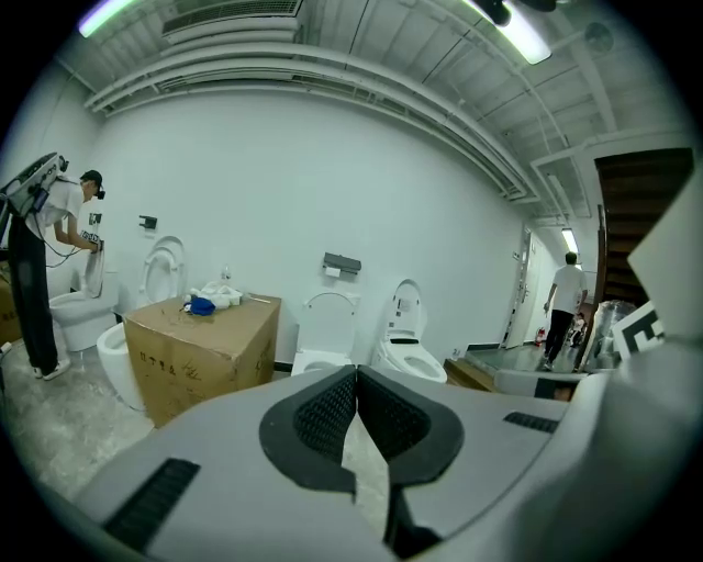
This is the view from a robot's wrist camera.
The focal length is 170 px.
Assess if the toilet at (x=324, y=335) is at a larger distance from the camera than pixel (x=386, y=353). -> Nope.
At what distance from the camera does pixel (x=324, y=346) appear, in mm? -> About 1026 millimetres.
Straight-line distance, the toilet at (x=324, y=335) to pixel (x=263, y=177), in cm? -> About 124.4 centimetres.
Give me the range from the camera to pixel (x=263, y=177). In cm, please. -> About 104.5 centimetres.
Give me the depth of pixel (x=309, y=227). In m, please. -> About 1.191 metres.
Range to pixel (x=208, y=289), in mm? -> About 804 millimetres.
